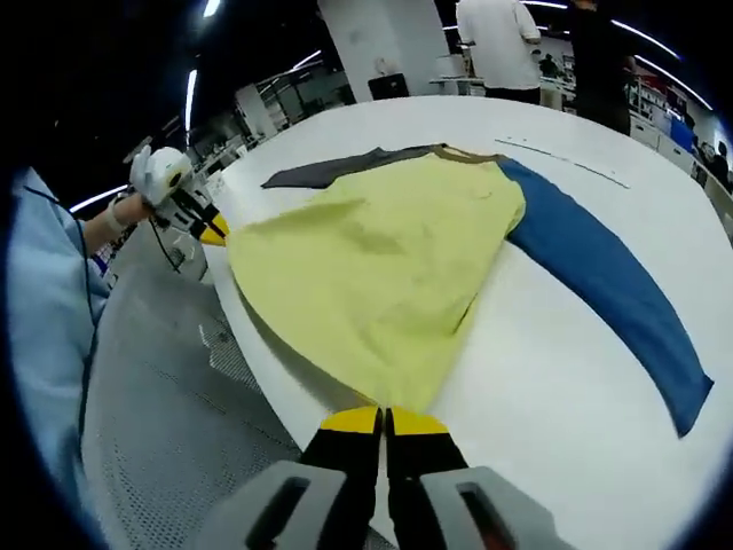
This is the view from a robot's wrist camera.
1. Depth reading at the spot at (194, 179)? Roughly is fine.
24 cm
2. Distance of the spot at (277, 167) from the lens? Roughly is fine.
62 cm
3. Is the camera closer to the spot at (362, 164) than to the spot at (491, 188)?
no
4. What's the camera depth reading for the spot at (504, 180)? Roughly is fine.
28 cm
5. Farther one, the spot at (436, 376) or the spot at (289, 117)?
the spot at (289, 117)
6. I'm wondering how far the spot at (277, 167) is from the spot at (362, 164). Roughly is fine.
37 cm
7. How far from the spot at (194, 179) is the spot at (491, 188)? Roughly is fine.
42 cm
